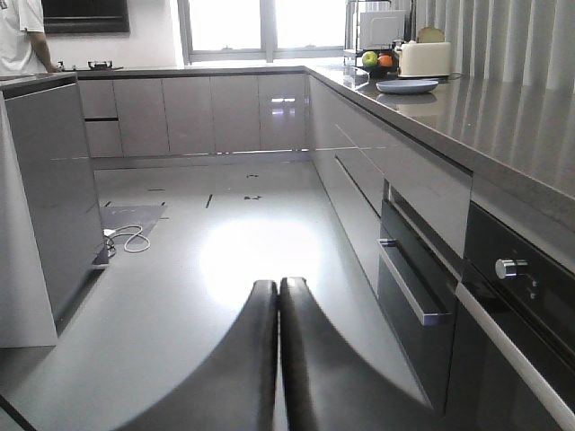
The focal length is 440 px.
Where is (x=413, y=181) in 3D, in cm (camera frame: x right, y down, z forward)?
(35.5, -3.5, 115.7)

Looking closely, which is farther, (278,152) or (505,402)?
(278,152)

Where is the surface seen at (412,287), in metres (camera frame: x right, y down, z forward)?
(0.357, 0.244, 1.172)

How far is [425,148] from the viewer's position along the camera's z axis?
1064 mm

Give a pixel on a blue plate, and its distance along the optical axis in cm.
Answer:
(406, 87), 159.1 cm

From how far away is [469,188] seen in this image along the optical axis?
0.833m

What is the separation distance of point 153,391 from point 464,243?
3.319 ft

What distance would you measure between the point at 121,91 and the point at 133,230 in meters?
1.603

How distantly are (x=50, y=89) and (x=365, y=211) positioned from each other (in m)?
1.309

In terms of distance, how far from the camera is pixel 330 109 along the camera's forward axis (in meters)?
2.527

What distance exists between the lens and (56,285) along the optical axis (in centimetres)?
166.8

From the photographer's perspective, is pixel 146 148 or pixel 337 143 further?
pixel 146 148

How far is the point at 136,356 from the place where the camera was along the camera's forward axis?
1.519 metres

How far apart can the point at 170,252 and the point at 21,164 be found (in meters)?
0.975

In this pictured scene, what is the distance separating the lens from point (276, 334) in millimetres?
92

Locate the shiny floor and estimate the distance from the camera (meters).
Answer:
(225, 243), 2.378 meters

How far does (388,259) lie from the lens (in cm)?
136.9

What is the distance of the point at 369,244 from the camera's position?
1.781 m

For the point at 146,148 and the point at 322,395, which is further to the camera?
the point at 146,148
